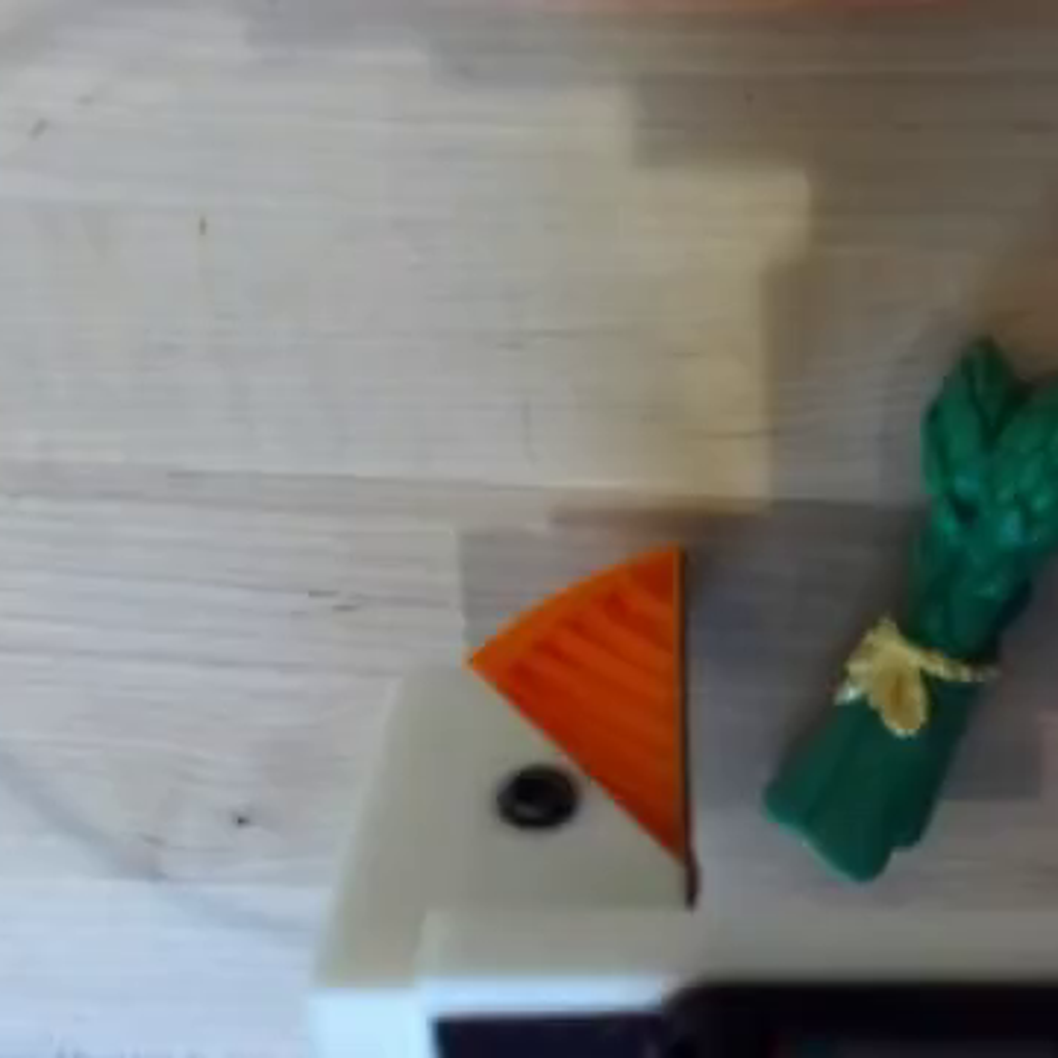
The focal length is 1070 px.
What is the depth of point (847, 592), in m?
0.204
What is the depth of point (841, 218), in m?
0.182
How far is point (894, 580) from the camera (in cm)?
20.3
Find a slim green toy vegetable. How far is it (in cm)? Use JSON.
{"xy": [1027, 442], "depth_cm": 16.6}
